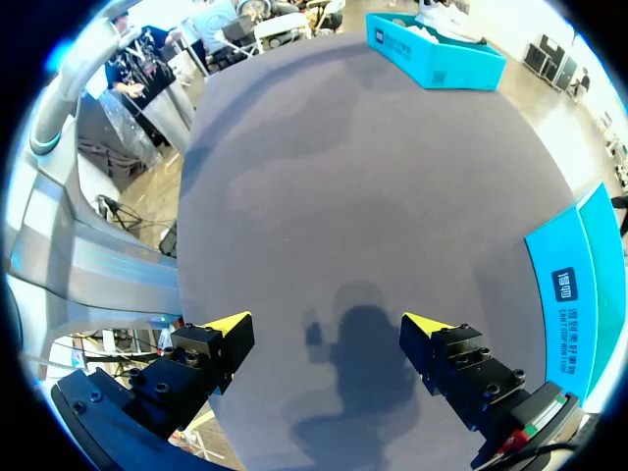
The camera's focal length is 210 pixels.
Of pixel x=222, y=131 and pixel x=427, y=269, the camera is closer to pixel x=427, y=269.
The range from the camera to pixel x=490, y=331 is 223 millimeters.
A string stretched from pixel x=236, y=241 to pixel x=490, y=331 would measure 440 millimeters.
